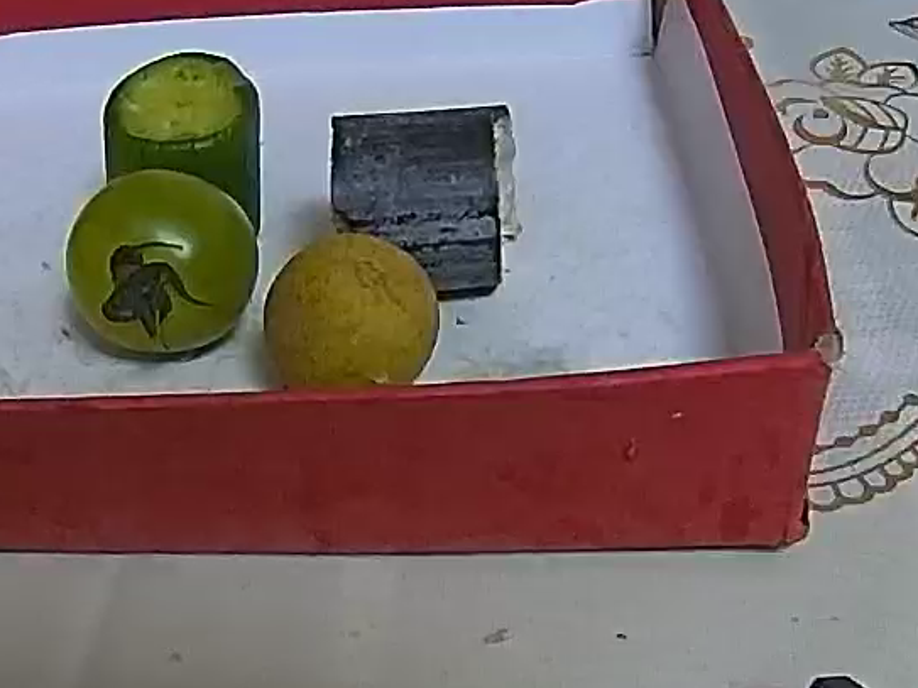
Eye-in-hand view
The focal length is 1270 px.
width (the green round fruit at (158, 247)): 3.4 cm
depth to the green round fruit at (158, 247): 21.4 cm
